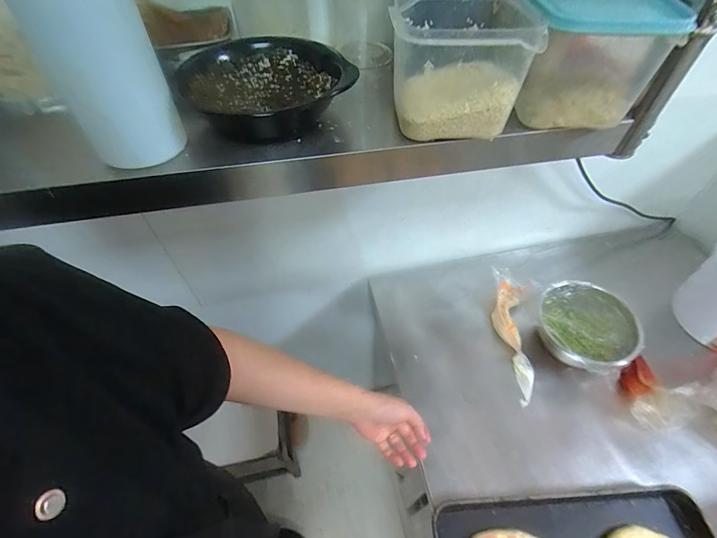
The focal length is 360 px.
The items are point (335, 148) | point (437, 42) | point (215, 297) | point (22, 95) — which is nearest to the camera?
point (437, 42)

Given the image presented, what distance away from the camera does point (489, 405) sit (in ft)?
2.17

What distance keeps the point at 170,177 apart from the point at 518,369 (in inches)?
26.01

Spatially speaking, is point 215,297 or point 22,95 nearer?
point 22,95

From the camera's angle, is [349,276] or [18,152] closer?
[18,152]

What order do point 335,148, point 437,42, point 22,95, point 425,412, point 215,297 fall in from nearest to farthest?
point 437,42 → point 335,148 → point 22,95 → point 425,412 → point 215,297

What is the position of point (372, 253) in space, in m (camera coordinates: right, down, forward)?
(0.031, -0.034, 0.785)

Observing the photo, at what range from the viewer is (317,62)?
0.34 m

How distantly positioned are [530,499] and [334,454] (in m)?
0.88

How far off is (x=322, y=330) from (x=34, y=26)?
773 mm

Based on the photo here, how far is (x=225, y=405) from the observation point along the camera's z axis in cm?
96.5

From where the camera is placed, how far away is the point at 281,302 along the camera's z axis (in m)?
0.86

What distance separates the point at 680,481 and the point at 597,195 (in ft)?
1.77

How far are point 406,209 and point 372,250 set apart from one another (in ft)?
0.41

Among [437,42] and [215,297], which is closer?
[437,42]

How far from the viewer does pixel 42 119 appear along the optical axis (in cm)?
34.9

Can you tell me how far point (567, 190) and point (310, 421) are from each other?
3.611 feet

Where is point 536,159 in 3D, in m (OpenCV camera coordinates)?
(0.178, -0.109, 0.360)

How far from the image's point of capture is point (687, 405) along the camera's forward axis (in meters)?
0.63

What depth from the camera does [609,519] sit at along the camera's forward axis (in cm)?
53.8

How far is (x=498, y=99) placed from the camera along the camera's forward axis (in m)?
0.30

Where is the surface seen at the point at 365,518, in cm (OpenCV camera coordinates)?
(2.4, 81.9, 118.4)

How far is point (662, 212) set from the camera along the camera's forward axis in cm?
90.3
